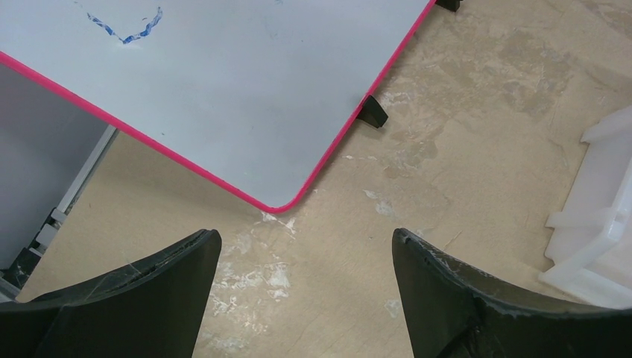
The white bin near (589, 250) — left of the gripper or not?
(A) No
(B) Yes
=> (A)
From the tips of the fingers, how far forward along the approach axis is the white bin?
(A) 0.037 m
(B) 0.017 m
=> (A)
